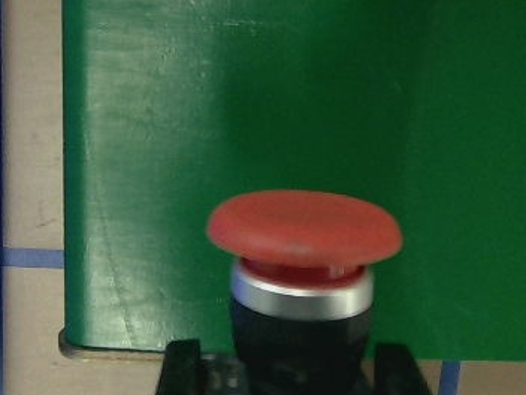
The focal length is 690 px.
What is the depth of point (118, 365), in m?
0.37
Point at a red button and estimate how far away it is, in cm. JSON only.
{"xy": [304, 228], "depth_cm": 13.4}
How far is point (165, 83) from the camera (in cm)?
26.7
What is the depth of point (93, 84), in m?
0.27
